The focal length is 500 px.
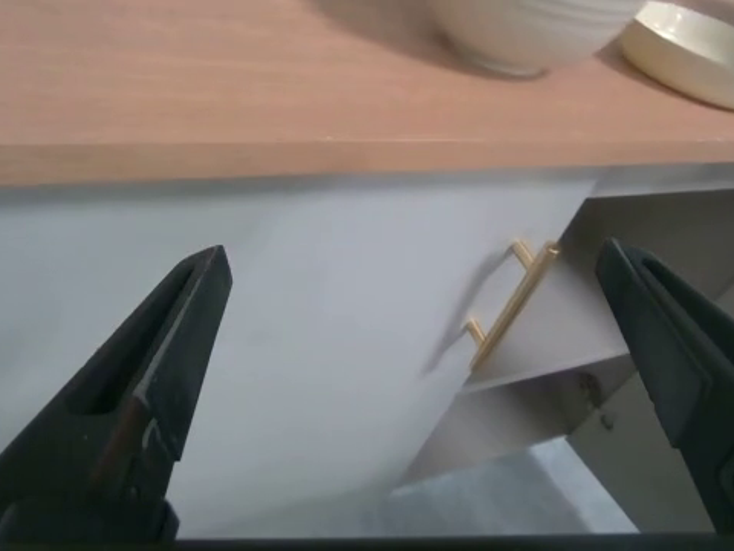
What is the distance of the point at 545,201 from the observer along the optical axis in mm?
322

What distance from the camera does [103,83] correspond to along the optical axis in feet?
0.67

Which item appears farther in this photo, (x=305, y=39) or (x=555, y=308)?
(x=555, y=308)

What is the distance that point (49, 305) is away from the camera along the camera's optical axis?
9.80 inches

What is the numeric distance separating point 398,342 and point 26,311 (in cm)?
24.9

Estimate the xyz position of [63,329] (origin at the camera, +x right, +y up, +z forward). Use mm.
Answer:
(-159, -29, 264)

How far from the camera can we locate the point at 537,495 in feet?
3.21

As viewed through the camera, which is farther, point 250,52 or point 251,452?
point 251,452

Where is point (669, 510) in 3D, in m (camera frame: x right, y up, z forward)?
(0.487, -0.379, 0.781)

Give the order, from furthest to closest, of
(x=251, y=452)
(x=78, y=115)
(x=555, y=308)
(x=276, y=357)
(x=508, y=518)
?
(x=508, y=518) → (x=555, y=308) → (x=251, y=452) → (x=276, y=357) → (x=78, y=115)

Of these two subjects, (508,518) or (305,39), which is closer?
(305,39)

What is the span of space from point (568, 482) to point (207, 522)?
747mm

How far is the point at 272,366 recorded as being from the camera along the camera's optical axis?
366 mm

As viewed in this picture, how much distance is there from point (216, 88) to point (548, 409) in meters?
0.91

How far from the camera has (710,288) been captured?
0.65m

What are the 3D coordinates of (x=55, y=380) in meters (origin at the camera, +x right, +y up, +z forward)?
(-0.181, -0.061, 0.292)

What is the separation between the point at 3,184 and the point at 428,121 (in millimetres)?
174

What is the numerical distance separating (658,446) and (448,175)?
2.400 feet

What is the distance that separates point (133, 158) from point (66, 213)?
0.175 feet

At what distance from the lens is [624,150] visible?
0.28 meters

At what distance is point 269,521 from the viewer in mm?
677

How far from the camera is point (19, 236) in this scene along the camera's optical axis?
21.5 cm

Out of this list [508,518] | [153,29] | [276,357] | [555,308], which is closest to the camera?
[153,29]
